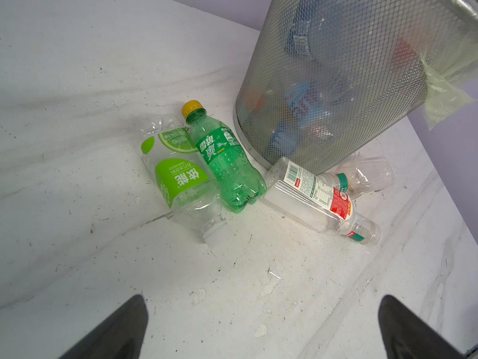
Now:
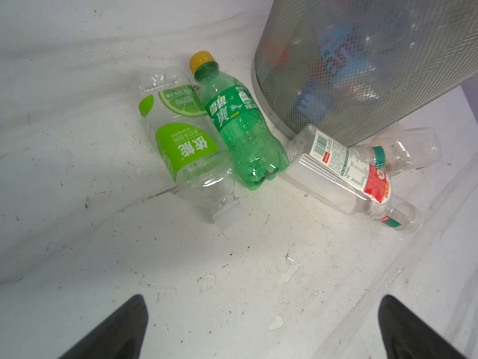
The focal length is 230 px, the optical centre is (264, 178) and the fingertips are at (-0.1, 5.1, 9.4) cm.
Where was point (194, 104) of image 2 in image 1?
[187, 142]
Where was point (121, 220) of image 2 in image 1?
[122, 243]
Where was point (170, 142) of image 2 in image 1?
[168, 174]
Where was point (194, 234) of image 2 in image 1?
[186, 253]
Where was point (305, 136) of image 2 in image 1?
[279, 166]
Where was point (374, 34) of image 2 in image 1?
[325, 91]
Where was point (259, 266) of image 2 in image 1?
[244, 280]
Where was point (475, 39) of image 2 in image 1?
[390, 95]
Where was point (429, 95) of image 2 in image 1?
[371, 133]
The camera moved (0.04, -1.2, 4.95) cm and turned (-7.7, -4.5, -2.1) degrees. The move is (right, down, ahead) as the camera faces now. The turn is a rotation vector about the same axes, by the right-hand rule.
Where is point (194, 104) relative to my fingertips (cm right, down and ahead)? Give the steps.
Same point in image 1: (187, 142)
Lens distortion: small
Without the rotation = (187, 142) rotated by (7.7, 4.5, 2.1) degrees = (207, 108)
Shift in x = 207 - 194 = 13 px
Pixels from centre = 207 - 264 = -57 px
Depth = (focal length × move right - pixels from centre × move ahead) / shift = (230 × 0.04 - (-57) × 4.95) / 13 = (9.2 - (-282.15)) / 13 = 291.35 / 13 = 22.4 cm
Right of the camera ≈ -6.8 cm
Down from the camera ≈ -6.7 cm
Offset = (right, down, depth) - fingertips = (-6.8, -6.7, 22.4) - (-0.1, 5.1, 9.4) = (-6.7, -11.8, 13.0) cm
Would closing now pinch that exact spot? no
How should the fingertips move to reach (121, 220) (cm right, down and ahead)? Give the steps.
Same point in image 1: (122, 243)
Lens distortion: small
Without the rotation = (122, 243) rotated by (7.7, 4.5, 2.1) degrees = (148, 204)
Shift in x = 148 - 121 = 27 px
Pixels from centre = 148 - 264 = -116 px
Depth = (focal length × move right - pixels from centre × move ahead) / shift = (230 × 0.04 - (-116) × 4.95) / 27 = (9.2 - (-574.2)) / 27 = 583.4 / 27 = 21.6 cm
Right of the camera ≈ -13.4 cm
Down from the camera ≈ 3.7 cm
Offset = (right, down, depth) - fingertips = (-13.4, 3.7, 21.6) - (-0.1, 5.1, 9.4) = (-13.3, -1.4, 12.2) cm
Would closing now pinch that exact spot? no
